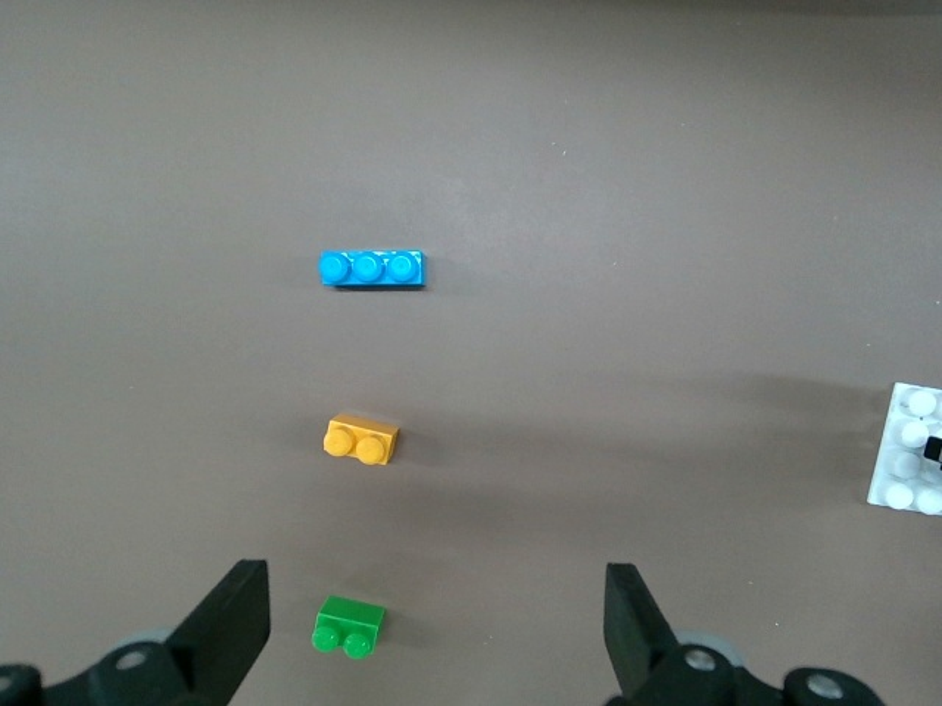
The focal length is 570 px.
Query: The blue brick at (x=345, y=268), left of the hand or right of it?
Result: left
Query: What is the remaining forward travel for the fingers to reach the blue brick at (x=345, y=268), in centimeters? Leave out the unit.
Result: 37.0
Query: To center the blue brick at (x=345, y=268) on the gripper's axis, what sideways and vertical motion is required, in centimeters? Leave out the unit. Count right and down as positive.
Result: [-11.0, -11.4]
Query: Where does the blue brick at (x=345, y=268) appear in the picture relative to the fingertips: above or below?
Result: above
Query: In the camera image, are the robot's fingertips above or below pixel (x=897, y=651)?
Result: above
